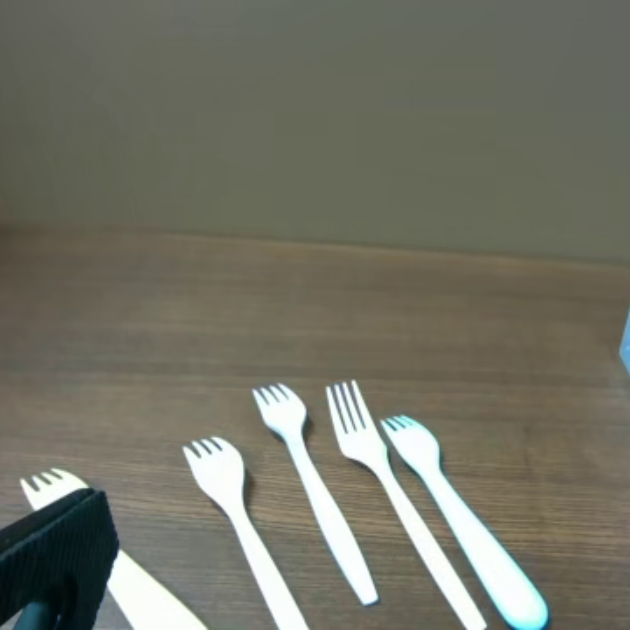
Input: Tell me if the white fork at x=359, y=440 is on the right or left side of the gripper as shown in the photo.
Output: left
Input: Would going 40 cm forward take the gripper's fingertips beyond the white fork at x=359, y=440?
Output: yes
